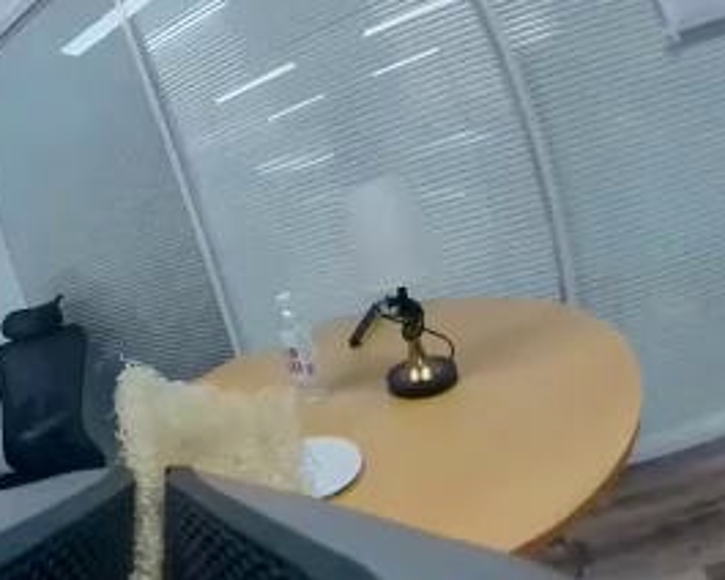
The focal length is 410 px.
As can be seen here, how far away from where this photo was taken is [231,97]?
128.0 centimetres

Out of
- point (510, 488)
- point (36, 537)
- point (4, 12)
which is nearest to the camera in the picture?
point (36, 537)

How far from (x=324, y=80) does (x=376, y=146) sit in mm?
261

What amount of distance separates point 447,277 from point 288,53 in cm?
85.8

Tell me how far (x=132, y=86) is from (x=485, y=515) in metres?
1.61

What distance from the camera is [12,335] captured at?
1.33 meters

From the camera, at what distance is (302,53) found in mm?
1229

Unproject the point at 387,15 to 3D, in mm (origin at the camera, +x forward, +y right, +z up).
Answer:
(1183, 135, 812)

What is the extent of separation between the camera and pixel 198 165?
4.424 ft

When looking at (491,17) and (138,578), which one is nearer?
(138,578)

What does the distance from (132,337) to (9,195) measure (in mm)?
968

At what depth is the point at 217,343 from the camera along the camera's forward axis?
1.53 meters

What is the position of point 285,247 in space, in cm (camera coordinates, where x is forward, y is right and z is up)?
(140.3, -25.0, 14.3)

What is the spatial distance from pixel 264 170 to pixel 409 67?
559 millimetres

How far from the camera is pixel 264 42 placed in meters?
1.22

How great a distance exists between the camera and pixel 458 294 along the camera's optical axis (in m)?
1.38

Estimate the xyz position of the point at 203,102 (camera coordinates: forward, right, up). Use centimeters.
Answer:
(128.5, -50.1, 65.9)

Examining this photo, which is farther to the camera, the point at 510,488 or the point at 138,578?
the point at 510,488

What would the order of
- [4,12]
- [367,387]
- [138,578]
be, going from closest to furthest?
[138,578] < [367,387] < [4,12]

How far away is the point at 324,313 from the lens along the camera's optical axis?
1443mm

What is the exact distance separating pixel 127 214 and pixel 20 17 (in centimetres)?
109.6

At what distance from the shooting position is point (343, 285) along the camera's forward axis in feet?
4.64
